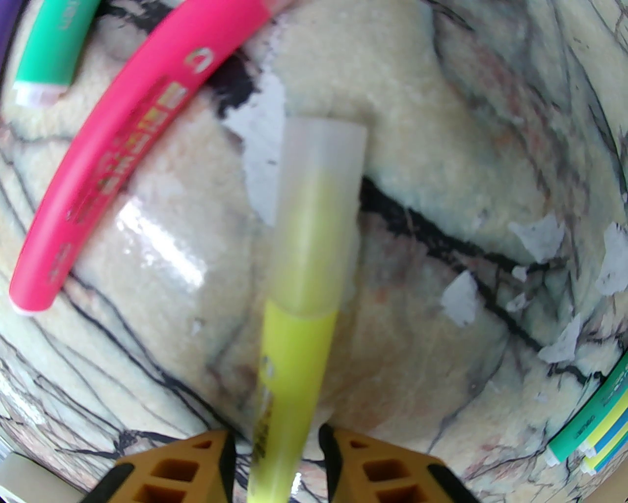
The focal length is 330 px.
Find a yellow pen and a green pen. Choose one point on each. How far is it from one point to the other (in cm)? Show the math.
Yellow pen: pixel (324, 153), depth ≈ 5.5 cm
Green pen: pixel (62, 25), depth ≈ 4.5 cm
Offset in the image plane ≈ 6.5 cm
Depth offset = 5.5 − 4.5 = 1.0 cm
Total distance = √(offset in the image plane² + depth offset²) = √(6.5² + 1.0²) = 6.6 cm
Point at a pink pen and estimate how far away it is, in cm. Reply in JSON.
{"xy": [201, 32], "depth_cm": 4.6}
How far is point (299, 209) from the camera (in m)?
0.058
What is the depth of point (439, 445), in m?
0.092
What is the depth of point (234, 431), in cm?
9.3
